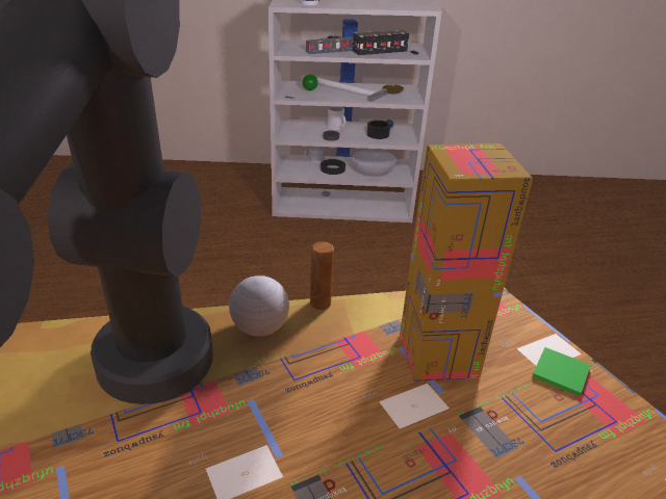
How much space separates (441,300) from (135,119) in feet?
1.014

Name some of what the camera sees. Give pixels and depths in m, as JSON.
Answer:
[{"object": "tile", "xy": [561, 371], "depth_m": 0.602}, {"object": "ball", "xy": [258, 306], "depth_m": 0.591}, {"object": "cylinder", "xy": [322, 274], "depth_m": 0.645}, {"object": "box", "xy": [460, 257], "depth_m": 0.504}]

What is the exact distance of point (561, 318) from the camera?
205.5cm

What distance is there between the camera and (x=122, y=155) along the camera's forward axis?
42.3cm

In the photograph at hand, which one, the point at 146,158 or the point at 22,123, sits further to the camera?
the point at 146,158

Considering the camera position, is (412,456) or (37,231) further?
(37,231)

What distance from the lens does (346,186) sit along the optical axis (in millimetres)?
2840

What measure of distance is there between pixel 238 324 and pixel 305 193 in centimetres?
214.8

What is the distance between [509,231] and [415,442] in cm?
20.8

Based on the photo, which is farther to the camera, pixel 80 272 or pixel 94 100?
pixel 80 272

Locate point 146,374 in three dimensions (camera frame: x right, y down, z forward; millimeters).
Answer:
(-177, 119, 527)

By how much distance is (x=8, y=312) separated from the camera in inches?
11.31

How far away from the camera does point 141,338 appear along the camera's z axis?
0.524m

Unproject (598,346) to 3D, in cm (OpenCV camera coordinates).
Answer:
(88.2, 32.4, 194.2)

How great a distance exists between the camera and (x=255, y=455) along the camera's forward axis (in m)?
0.501

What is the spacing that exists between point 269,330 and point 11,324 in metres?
0.333

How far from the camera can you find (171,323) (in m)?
0.535

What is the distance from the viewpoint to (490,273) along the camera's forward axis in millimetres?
519
